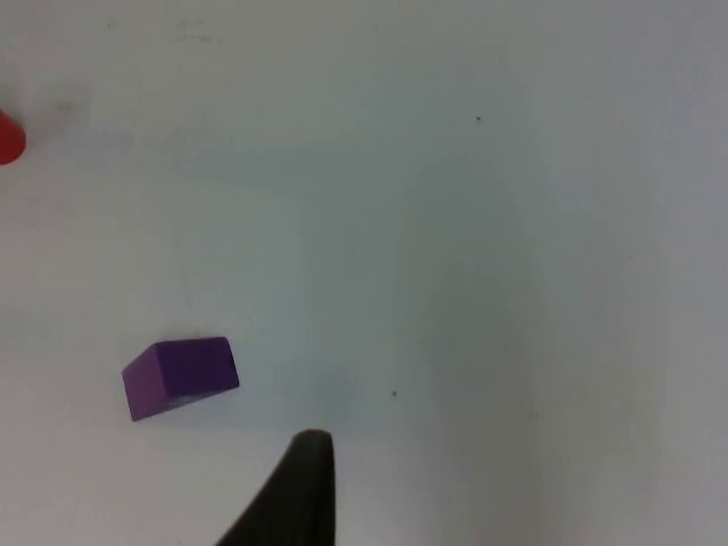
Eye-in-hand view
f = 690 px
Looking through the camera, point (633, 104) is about 16.2 inches away.
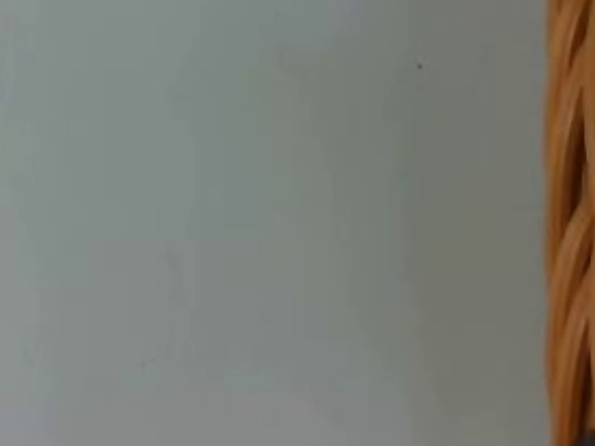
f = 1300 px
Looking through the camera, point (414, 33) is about 13.5 inches away.
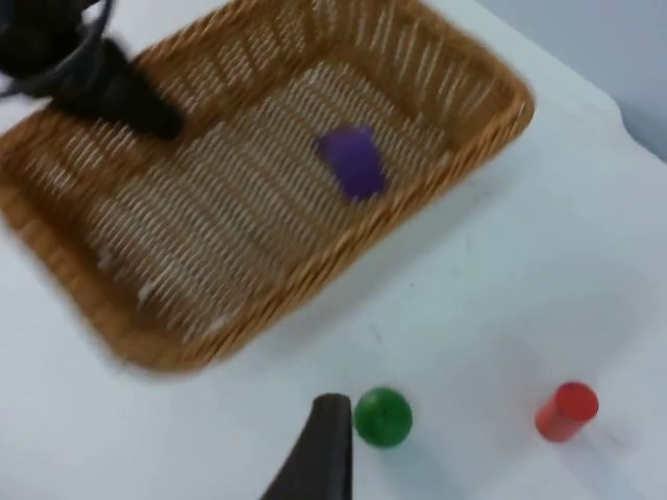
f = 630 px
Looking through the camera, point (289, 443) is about 19.3 inches away.
